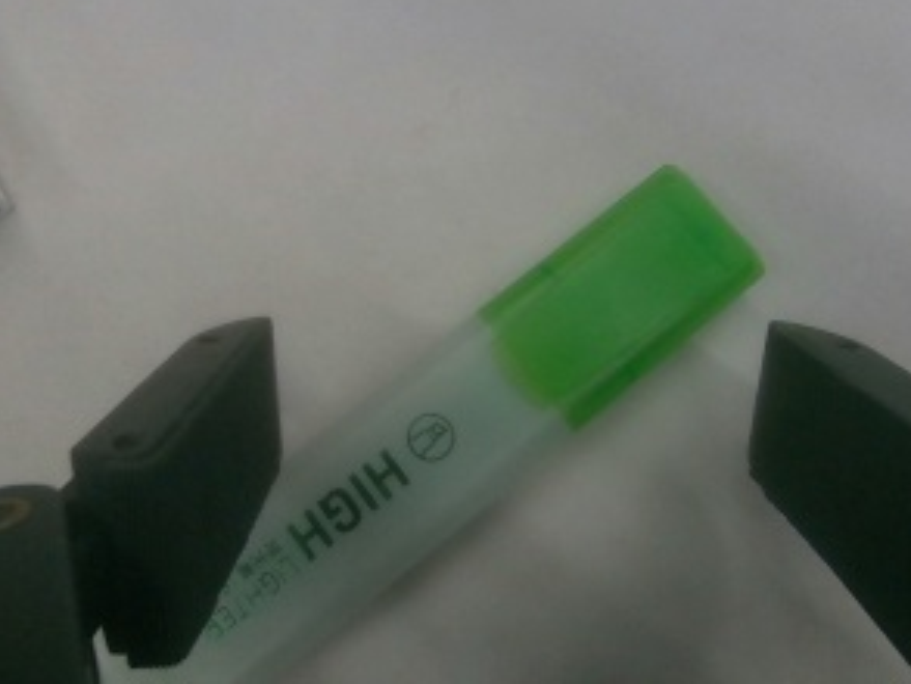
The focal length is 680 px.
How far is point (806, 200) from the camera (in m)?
0.12
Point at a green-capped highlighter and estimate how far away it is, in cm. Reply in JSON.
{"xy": [377, 489], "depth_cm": 10.0}
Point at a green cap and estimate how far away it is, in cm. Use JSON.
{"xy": [645, 275], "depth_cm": 10.3}
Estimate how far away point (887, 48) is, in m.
0.12
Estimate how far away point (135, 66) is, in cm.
12.9
